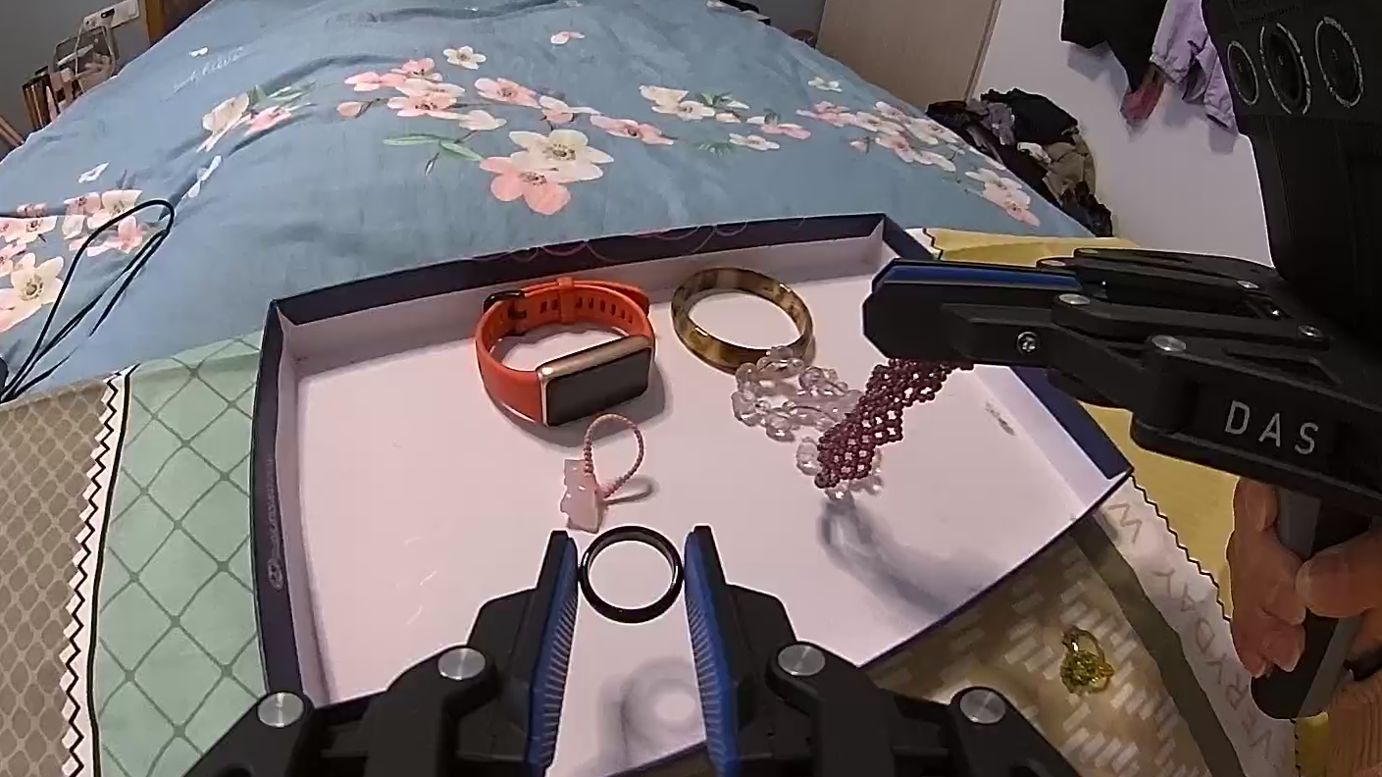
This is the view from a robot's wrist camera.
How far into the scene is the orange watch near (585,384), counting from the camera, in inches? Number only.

8.0

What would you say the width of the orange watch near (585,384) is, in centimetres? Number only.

6.6

